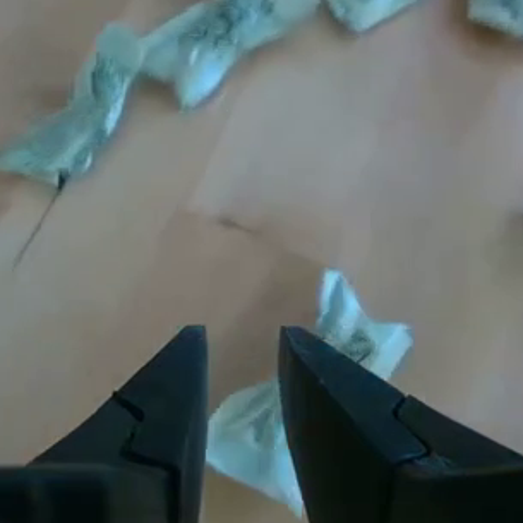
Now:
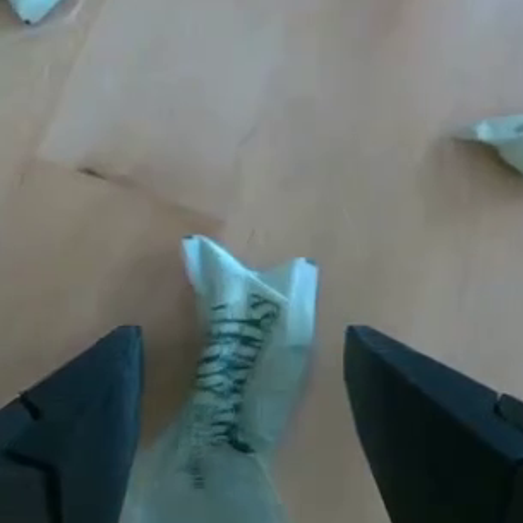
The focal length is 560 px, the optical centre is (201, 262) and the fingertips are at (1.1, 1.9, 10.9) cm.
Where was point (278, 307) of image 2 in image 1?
[372, 349]
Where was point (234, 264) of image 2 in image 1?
[353, 299]
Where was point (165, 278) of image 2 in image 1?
[281, 307]
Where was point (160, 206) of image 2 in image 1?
[279, 252]
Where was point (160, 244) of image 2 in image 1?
[278, 281]
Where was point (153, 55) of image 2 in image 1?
[278, 135]
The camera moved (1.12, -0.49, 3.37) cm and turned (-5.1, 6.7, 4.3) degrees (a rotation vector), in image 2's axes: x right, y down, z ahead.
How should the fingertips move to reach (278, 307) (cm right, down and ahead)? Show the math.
Match in image 1: (372, 349)
Lens distortion: small
With the camera's turn undone = (372, 349) rotated by (5.1, -6.7, -4.3) degrees = (305, 287)
Disparity in x = 305 - 278 = 27 px
Pixels from centre = 305 - 201 = 104 px
Depth = (focal length * move right - pixels from centre * move ahead) / disparity = (560 * 1.12 - 104 * 3.37) / 27 = (627.2 - 350.48) / 27 = 276.72 / 27 = 10.2 cm
Right of the camera = (x - centre x) * depth / focal length = (278 - 201) * 10.2 / 560 = 1.4 cm
Down from the camera = (y - centre y) * depth / focal length = (307 - 262) * 10.2 / 560 = 0.8 cm
From the fingertips = (right, down, depth) - fingertips = (1.4, 0.8, 10.2) - (1.1, 1.9, 10.9) = (0.3, -1.1, -0.7) cm
Would closing now pinch that exact spot? maybe
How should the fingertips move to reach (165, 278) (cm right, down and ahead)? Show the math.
Match in image 1: (281, 307)
Lens distortion: small
With the camera's turn undone = (281, 307) rotated by (5.1, -6.7, -4.3) degrees = (216, 253)
Disparity in x = 216 - 165 = 51 px
Pixels from centre = 216 - 201 = 15 px
Depth = (focal length * move right - pixels from centre * move ahead) / disparity = (560 * 1.12 - 15 * 3.37) / 51 = (627.2 - 50.55) / 51 = 576.65 / 51 = 11.3 cm
Right of the camera = (x - centre x) * depth / focal length = (165 - 201) * 11.3 / 560 = -0.7 cm
Down from the camera = (y - centre y) * depth / focal length = (278 - 262) * 11.3 / 560 = 0.3 cm
From the fingertips = (right, down, depth) - fingertips = (-0.7, 0.3, 11.3) - (1.1, 1.9, 10.9) = (-1.8, -1.6, 0.4) cm
Would closing now pinch that exact spot? maybe
